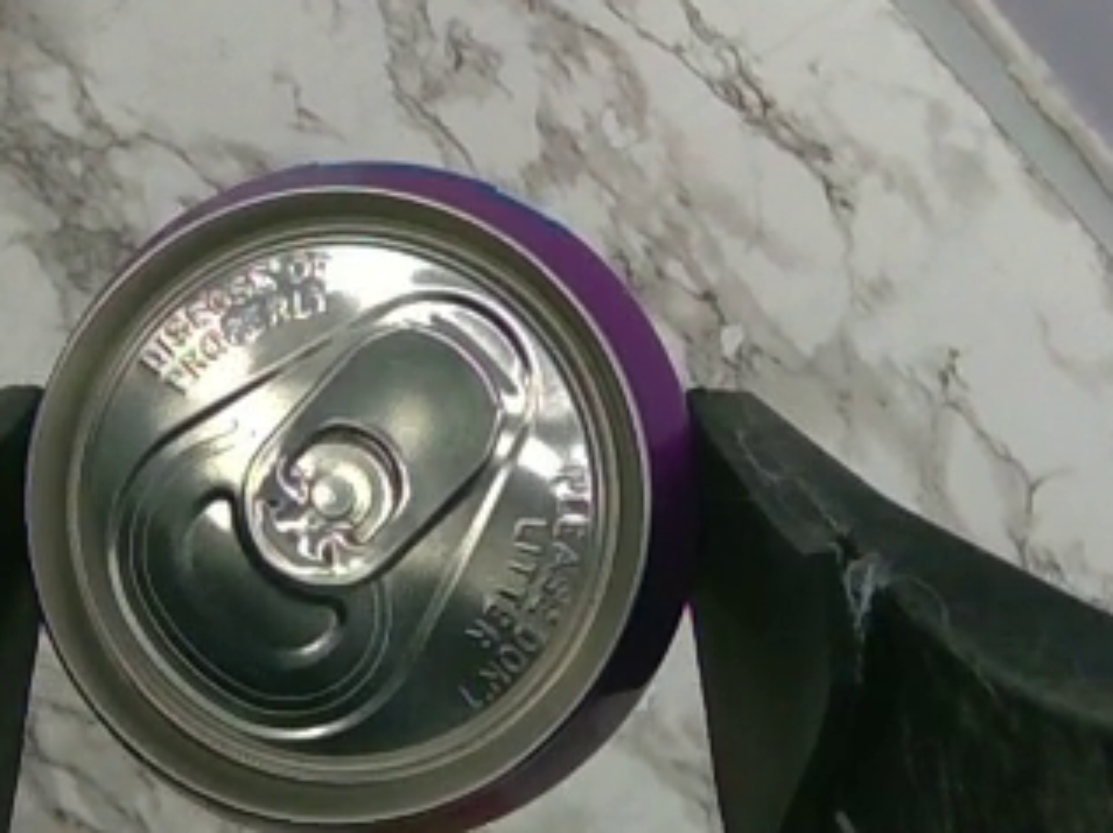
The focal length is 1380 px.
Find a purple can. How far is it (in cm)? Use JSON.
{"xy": [365, 523], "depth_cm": 11.7}
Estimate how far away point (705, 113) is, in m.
0.510
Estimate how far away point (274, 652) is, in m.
0.116
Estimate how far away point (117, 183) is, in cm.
46.8
